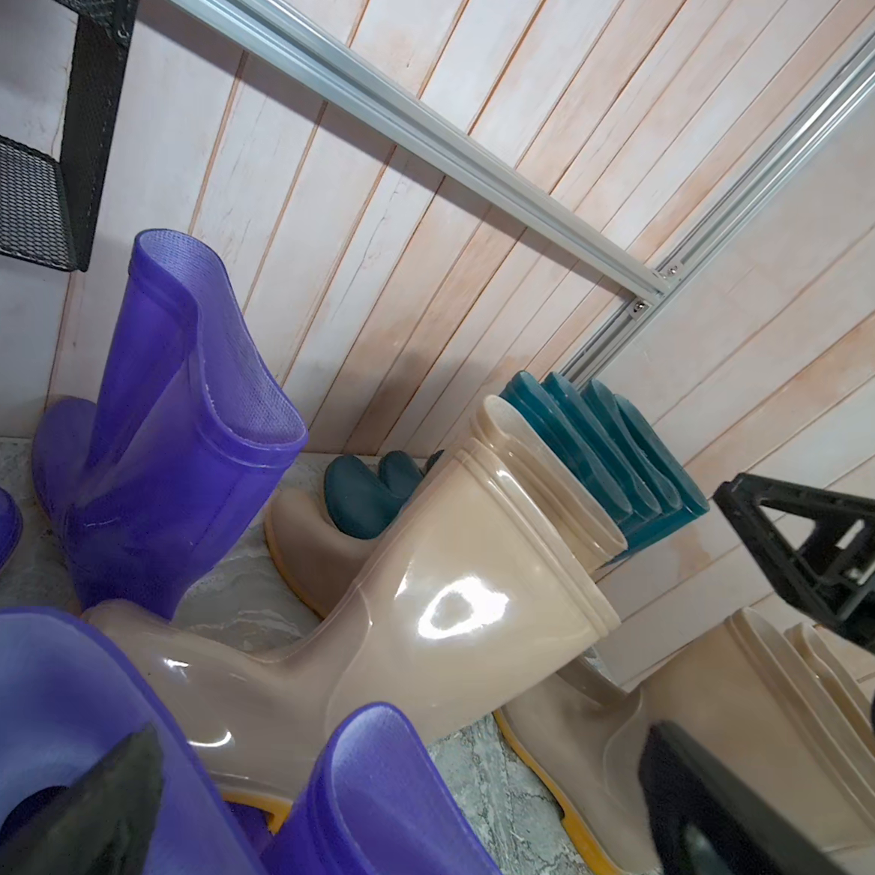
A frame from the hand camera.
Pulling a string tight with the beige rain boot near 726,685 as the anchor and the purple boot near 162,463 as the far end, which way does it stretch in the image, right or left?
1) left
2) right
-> 1
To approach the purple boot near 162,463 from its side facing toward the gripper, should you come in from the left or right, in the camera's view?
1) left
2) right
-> 2
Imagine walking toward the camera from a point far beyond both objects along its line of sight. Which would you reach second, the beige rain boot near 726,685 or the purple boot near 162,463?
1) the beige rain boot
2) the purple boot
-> 2
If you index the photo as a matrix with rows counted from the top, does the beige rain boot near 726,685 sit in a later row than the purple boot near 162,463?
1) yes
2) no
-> 1
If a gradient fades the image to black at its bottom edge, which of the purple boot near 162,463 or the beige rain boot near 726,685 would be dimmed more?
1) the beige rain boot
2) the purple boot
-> 1
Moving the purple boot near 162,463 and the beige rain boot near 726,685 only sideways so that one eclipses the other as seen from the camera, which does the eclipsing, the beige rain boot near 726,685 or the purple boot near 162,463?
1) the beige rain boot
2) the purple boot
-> 2
